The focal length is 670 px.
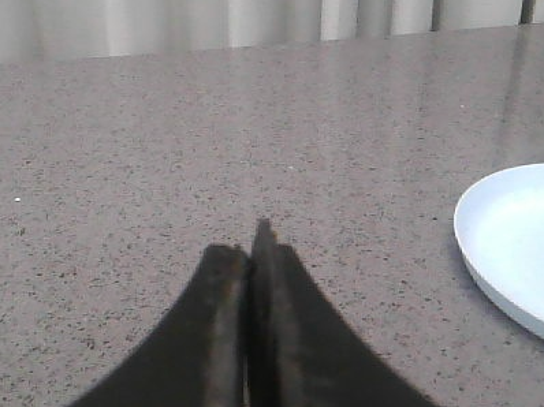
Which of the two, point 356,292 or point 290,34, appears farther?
point 290,34

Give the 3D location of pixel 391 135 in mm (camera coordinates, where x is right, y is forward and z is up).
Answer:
(99, 558, 56)

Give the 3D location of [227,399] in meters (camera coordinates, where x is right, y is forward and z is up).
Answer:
(-0.005, 0.075, -0.021)

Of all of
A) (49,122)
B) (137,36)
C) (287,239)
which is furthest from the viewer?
(137,36)

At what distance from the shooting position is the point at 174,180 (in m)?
0.495

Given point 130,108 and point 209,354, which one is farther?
point 130,108

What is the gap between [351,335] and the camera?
9.0cm

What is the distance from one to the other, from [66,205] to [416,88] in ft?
1.157

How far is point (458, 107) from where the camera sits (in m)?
0.608

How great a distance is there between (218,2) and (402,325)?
0.483 metres

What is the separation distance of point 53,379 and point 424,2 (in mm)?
605

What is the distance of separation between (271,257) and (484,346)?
275 mm

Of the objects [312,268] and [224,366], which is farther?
[312,268]

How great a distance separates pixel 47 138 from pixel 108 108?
0.071m

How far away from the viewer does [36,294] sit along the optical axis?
0.389 meters

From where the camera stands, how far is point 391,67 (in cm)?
69.2

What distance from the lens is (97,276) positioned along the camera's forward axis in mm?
403

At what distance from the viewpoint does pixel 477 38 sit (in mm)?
770

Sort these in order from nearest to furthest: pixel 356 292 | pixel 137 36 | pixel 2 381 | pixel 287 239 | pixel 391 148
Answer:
pixel 2 381 → pixel 356 292 → pixel 287 239 → pixel 391 148 → pixel 137 36

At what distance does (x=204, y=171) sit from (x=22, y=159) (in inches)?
5.76

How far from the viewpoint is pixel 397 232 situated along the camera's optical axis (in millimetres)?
441

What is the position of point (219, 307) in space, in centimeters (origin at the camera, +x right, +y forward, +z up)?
(-0.7, 9.6, -1.5)

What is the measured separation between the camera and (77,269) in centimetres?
40.8
